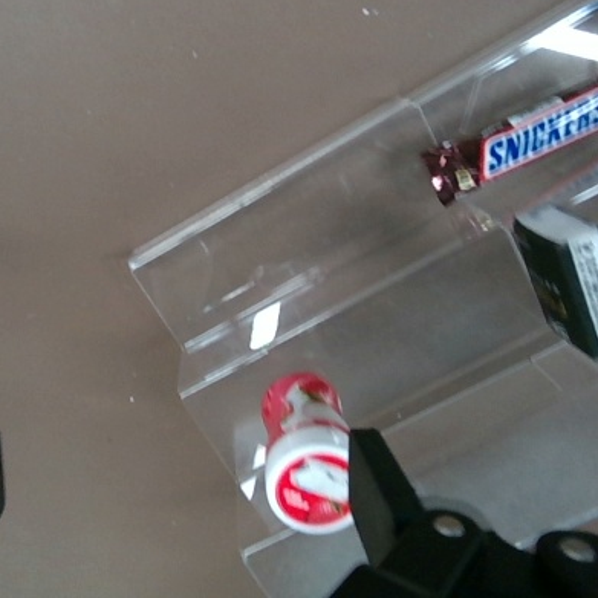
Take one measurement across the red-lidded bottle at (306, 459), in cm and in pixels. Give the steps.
True span ≈ 9.2 cm
Opposite edges: (303, 372), (309, 534)
Span in pixels = √((309 - 303)² + (534 - 372)²) = 162 px
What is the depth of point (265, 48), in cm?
41.6
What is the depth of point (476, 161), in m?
0.39
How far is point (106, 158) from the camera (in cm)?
43.7
